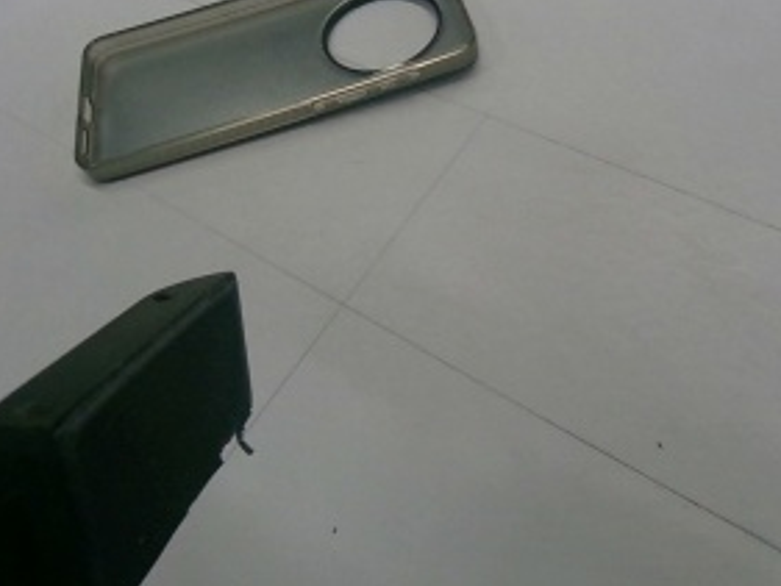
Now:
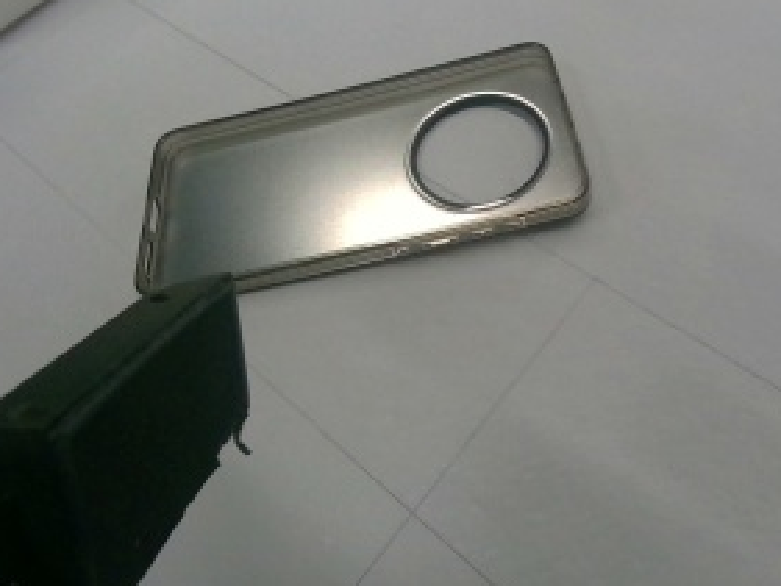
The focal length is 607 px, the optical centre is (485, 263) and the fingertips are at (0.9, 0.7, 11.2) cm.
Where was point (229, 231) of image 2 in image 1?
[161, 116]
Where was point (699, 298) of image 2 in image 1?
[575, 119]
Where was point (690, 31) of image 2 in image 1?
out of view
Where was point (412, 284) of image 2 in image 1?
[329, 137]
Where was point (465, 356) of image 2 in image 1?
[380, 184]
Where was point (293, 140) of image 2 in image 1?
[213, 40]
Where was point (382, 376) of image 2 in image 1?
[308, 207]
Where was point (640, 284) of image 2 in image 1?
[525, 114]
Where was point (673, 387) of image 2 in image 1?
[559, 185]
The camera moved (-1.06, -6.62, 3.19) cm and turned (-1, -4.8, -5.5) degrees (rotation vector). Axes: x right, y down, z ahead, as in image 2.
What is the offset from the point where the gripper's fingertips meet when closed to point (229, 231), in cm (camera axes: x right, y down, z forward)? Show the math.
Same point in image 1: (161, 116)
Lens distortion: small
Corrected for the turn = (161, 116) rotated by (1, 4.8, 5.5) degrees = (238, 84)
Shift in y = 84 - 231 = -147 px
Pixels from centre = 84 - 263 = -179 px
Depth = (focal length * move down - pixels from centre * move ahead) / shift = (607 * (-6.62) - (-179) * 3.19) / (-147) = (-4018.34 - (-571.01)) / (-147) = -3447.33 / (-147) = 23.5 cm
Right of the camera = (x - centre x) * depth / focal length = (229 - 485) * 23.5 / 607 = -9.9 cm
Down from the camera = (y - centre y) * depth / focal length = (231 - 263) * 23.5 / 607 = -1.2 cm
Offset = (right, down, depth) - fingertips = (-9.9, -1.2, 23.5) - (0.9, 0.7, 11.2) = (-10.8, -1.9, 12.3) cm
Between the fingers? no
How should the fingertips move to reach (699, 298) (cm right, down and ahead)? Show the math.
Same point in image 1: (575, 119)
Lens distortion: small
Corrected for the turn = (575, 119) rotated by (1, 4.8, 5.5) degrees = (642, 117)
Shift in y = 117 - 298 = -181 px
Pixels from centre = 117 - 263 = -146 px
Depth = (focal length * move down - pixels from centre * move ahead) / shift = (607 * (-6.62) - (-146) * 3.19) / (-181) = (-4018.34 - (-465.74)) / (-181) = -3552.6 / (-181) = 19.6 cm
Right of the camera = (x - centre x) * depth / focal length = (699 - 485) * 19.6 / 607 = 6.9 cm
Down from the camera = (y - centre y) * depth / focal length = (298 - 263) * 19.6 / 607 = 1.1 cm
Offset = (right, down, depth) - fingertips = (6.9, 1.1, 19.6) - (0.9, 0.7, 11.2) = (6.0, 0.4, 8.4) cm
Between the fingers? no
